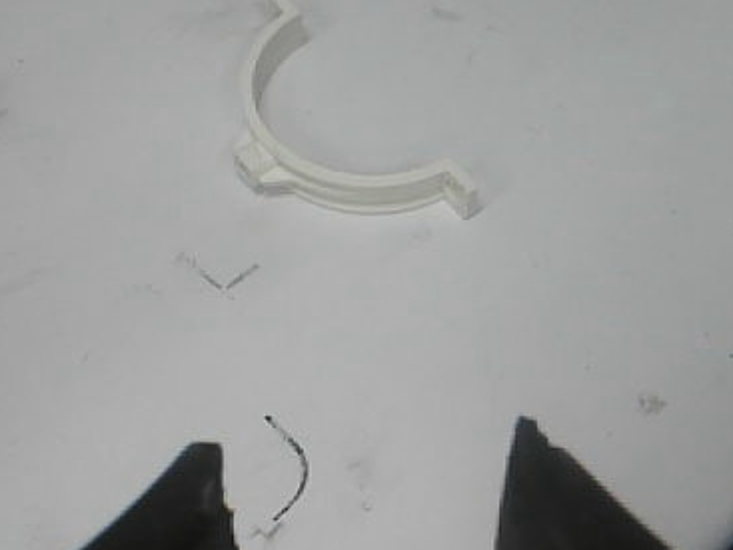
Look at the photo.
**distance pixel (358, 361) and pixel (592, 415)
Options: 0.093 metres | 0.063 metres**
0.093 metres

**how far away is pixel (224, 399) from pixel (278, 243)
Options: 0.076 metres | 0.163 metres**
0.076 metres

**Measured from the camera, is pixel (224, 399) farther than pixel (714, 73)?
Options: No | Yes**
No

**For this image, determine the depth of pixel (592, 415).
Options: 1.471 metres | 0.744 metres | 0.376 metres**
0.376 metres

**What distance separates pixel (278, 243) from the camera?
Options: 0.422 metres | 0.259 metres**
0.422 metres

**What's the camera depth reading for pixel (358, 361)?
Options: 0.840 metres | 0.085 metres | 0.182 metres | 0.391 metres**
0.391 metres

